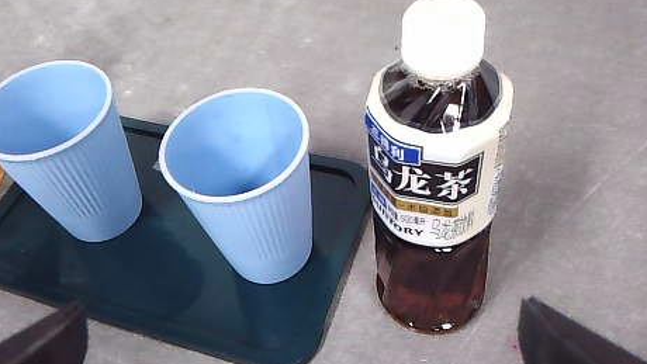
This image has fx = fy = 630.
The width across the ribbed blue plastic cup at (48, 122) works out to 3 inches.
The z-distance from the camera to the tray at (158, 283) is 16 inches.
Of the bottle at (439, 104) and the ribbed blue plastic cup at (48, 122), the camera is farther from the ribbed blue plastic cup.
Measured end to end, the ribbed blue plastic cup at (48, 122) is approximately 5 inches.
